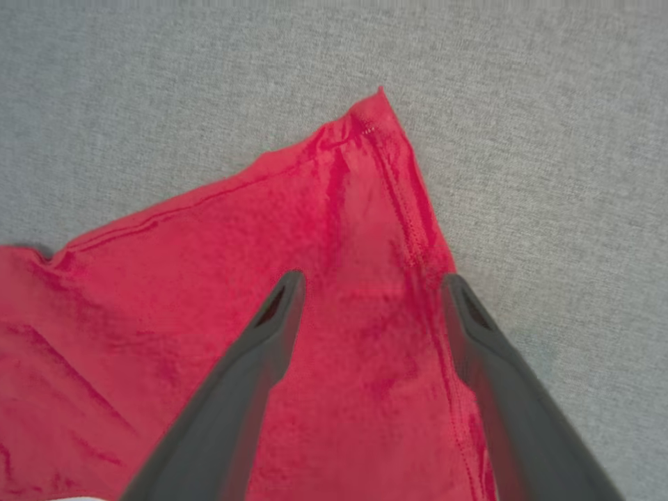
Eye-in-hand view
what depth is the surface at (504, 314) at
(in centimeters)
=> 15.8
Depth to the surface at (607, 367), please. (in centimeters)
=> 15.4
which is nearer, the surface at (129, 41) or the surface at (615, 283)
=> surface at (615, 283)
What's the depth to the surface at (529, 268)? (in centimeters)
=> 15.3
